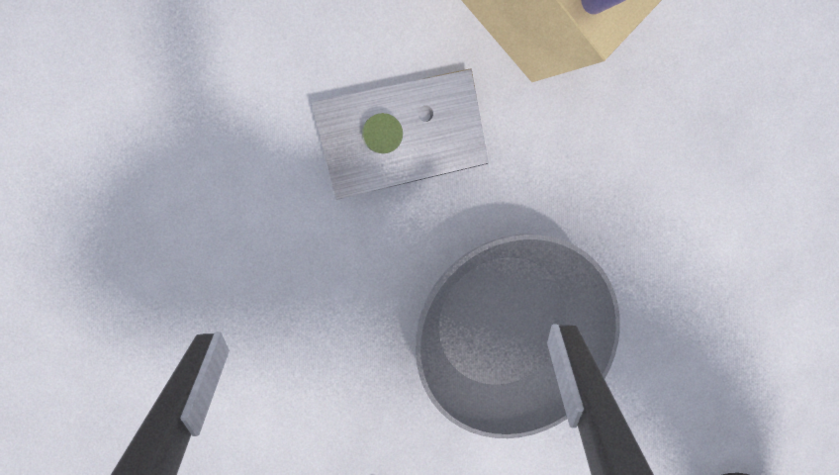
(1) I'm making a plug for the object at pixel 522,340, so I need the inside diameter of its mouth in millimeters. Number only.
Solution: 97
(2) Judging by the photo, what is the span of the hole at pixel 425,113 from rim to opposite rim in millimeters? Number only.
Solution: 7
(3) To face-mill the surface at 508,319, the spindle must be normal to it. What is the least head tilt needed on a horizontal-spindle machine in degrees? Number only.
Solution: 90
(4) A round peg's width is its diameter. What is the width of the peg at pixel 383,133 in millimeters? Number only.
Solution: 17
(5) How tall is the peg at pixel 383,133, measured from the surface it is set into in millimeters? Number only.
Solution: 8
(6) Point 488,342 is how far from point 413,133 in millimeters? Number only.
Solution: 113
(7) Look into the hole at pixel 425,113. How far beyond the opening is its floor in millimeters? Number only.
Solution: 6
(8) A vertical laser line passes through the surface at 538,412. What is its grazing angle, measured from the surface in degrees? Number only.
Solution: 25
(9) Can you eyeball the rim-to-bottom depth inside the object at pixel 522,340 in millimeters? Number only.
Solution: 23
